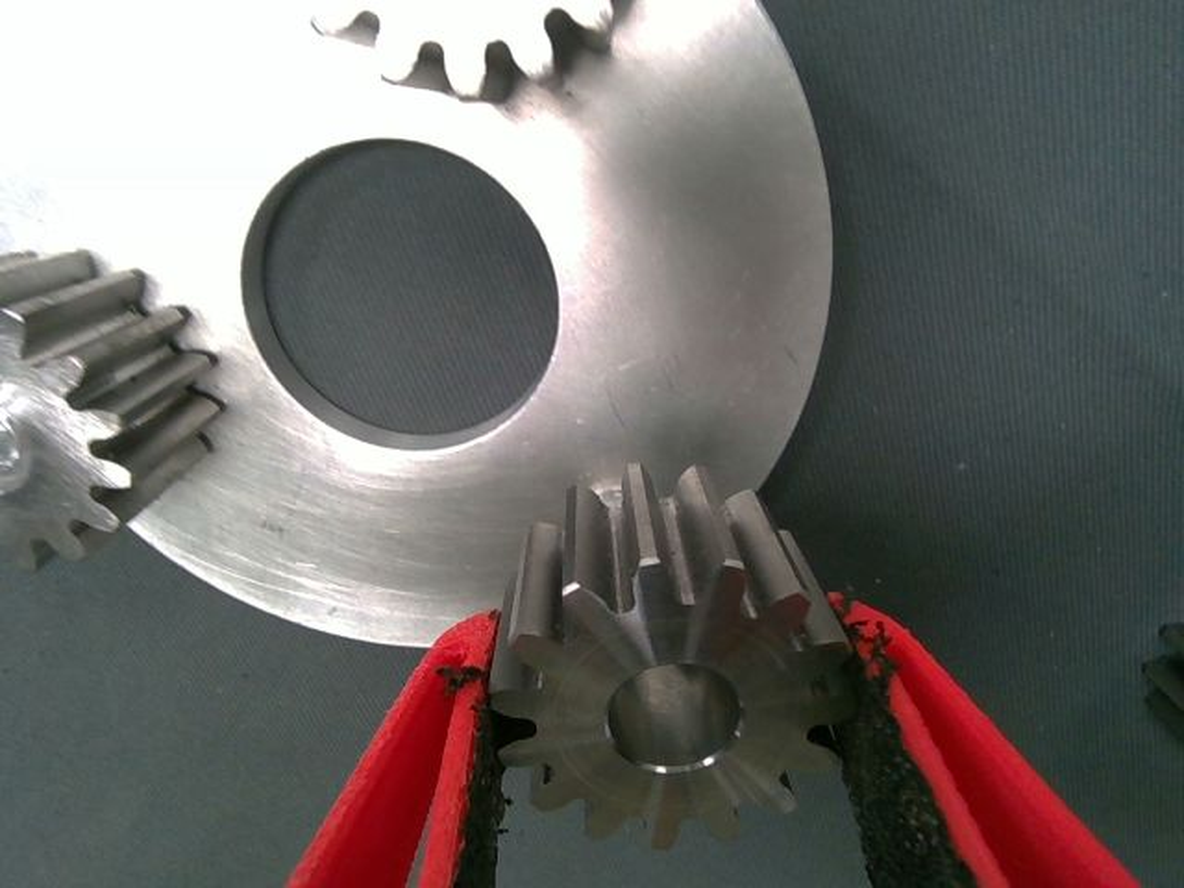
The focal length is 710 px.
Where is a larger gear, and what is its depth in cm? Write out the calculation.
Location: (670, 676)
Edges: (647, 820), (708, 478)
Apparent size = sqrt((708 - 647)^2 + (820 - 478)^2) = 347 px
Physical size ≈ 4.2 cm
Depth = focal length * physical size / apparent size = 710 * 4.2 / 347 = 8.6 cm
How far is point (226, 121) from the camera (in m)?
0.10
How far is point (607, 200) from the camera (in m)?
0.11
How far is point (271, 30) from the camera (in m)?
0.10
